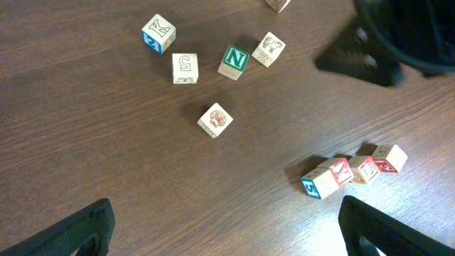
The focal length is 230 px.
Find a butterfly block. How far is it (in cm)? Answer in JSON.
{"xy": [158, 29], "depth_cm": 28.2}
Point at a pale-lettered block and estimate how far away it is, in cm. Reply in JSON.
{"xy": [215, 120], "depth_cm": 28.1}
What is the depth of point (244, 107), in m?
0.33
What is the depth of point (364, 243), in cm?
7.9
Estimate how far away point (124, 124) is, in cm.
28.4
